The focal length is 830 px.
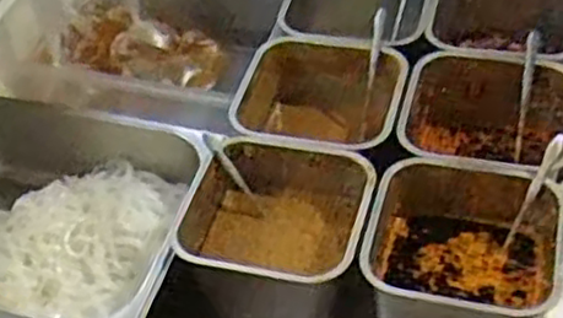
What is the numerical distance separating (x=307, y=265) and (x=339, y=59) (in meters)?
0.26

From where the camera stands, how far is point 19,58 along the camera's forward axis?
966 millimetres

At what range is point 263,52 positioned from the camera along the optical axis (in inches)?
35.27

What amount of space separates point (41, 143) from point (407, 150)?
1.284ft

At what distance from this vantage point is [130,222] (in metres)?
0.79

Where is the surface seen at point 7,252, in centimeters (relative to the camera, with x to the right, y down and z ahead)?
(-24.7, 8.5, 74.9)

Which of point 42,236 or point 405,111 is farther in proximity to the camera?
point 405,111

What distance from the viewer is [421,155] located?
0.76 metres

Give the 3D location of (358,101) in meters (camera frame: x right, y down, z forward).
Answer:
(0.084, -0.062, 0.919)

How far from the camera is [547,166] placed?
73.6cm

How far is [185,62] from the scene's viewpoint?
102.9cm

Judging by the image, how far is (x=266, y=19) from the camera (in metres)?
1.09

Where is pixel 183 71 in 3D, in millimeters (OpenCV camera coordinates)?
(-117, -103, 1008)

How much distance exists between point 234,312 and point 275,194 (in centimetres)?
12.1

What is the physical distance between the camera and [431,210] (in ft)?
2.56

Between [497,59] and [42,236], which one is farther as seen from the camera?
[497,59]

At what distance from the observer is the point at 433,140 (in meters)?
0.90

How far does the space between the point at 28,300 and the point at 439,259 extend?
36.9 centimetres

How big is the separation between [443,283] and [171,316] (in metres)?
0.25

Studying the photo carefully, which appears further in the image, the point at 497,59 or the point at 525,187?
the point at 497,59

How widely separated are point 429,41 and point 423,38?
12 mm
